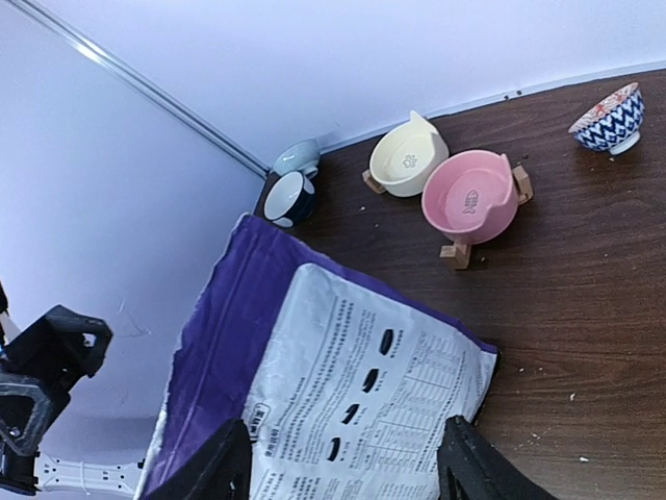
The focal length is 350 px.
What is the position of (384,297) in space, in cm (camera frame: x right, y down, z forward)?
(3.1, 3.4, 23.8)

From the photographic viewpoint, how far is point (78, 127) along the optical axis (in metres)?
0.593

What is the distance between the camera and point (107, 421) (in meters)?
0.582

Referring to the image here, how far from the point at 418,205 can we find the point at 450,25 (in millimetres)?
295

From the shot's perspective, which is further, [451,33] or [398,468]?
[451,33]

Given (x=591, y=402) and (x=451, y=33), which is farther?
(x=451, y=33)

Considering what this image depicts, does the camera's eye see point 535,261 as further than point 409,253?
No

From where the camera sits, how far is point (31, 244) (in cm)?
51.1

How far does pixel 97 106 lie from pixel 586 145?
3.006ft

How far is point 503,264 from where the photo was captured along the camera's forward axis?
0.408 m

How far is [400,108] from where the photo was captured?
0.649 meters

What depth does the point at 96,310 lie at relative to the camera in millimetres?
609

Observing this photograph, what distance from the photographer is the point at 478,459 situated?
0.066m

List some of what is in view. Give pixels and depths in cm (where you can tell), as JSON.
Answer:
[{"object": "blue patterned bowl", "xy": [609, 117], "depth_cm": 29.2}, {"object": "cream bowl", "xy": [411, 161]}, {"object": "pink bowl", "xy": [468, 198], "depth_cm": 45.3}, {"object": "dark cup", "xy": [289, 198], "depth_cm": 67.0}]

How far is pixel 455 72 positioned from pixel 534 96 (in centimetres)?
14.2

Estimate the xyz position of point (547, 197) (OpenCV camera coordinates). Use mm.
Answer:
(272, -65, 401)

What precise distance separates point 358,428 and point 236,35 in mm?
656

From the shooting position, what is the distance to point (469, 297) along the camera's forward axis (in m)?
0.419
